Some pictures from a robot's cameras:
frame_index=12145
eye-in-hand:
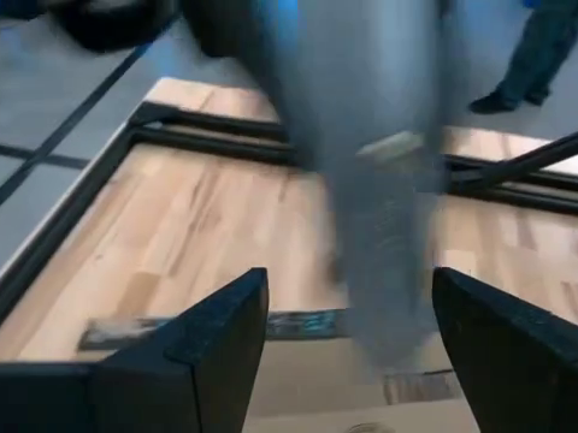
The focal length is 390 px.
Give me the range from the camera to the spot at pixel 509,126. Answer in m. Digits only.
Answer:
2.100
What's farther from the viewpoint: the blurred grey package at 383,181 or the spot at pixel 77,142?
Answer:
spot at pixel 77,142
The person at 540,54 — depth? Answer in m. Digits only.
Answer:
2.003
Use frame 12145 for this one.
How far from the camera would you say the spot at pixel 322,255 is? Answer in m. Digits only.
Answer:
0.476
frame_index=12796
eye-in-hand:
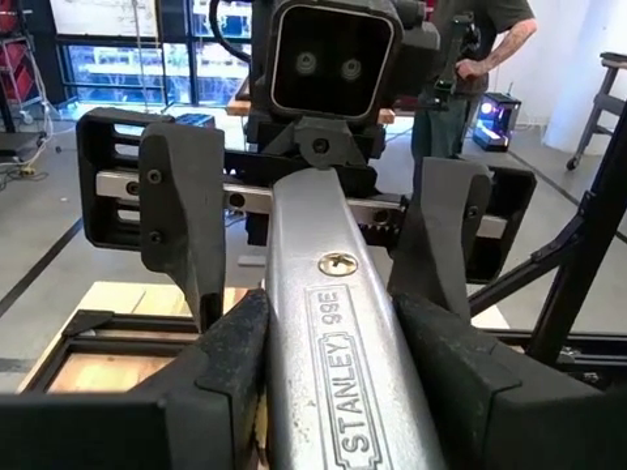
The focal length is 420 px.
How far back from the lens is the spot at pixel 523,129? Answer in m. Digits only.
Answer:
4.806
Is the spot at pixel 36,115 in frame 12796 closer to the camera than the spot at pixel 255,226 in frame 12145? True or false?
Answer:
false
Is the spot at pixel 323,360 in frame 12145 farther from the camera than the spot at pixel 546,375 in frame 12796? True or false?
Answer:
true
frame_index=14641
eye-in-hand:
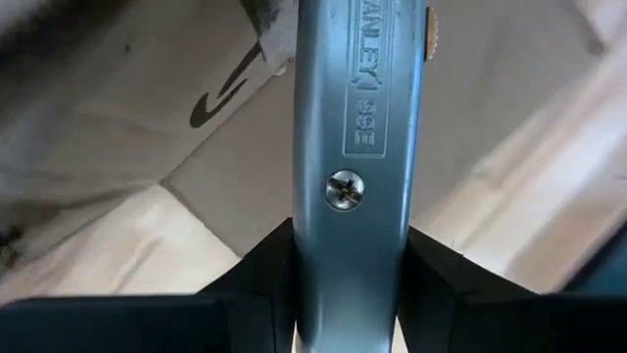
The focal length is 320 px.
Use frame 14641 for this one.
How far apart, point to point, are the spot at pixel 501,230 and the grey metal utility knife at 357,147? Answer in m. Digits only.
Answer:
0.201
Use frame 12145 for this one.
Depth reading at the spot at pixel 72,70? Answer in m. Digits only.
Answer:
2.327
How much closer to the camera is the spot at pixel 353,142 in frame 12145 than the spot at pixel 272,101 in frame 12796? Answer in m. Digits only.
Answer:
0.098
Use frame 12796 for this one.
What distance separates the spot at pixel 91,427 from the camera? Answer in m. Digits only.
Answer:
0.034
